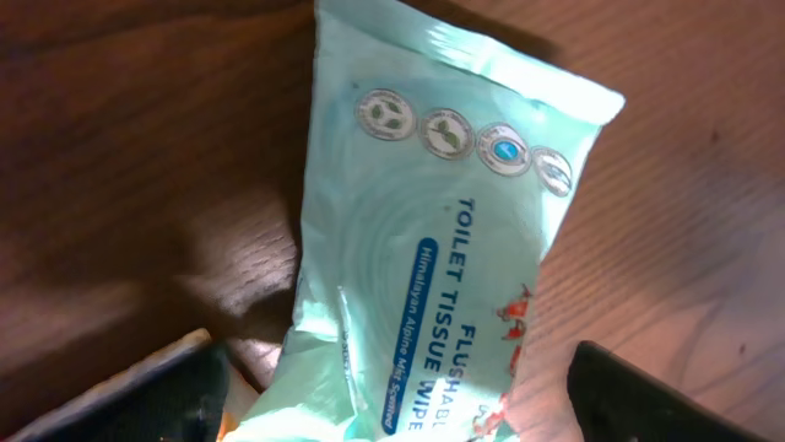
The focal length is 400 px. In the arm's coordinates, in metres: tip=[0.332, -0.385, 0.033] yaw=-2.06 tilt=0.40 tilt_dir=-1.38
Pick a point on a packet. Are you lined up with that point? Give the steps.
Packet: at (456, 127)
Where the gripper would land: (391, 362)
Offset right in the picture ≈ 0.017 m
Offset up in the picture ≈ 0.055 m
Picture right, in the arm's axes = (cos(yaw), sin(yaw)) = (cos(-2.06), sin(-2.06)) = (-0.470, -0.883)
Picture up, in the arm's axes = (-sin(yaw), cos(yaw)) = (0.883, -0.470)
Move = offset right × picture right + offset up × picture up = 0.017 × (-0.470, -0.883) + 0.055 × (0.883, -0.470) = (0.041, -0.041) m
New position = tip + move = (0.332, -0.385) + (0.041, -0.041) = (0.373, -0.426) m
Distance to move = √(0.041² + (-0.041)²) = 0.058 m
Lined up (within 0.02 m)? 0.058 ≥ 0.02, so no
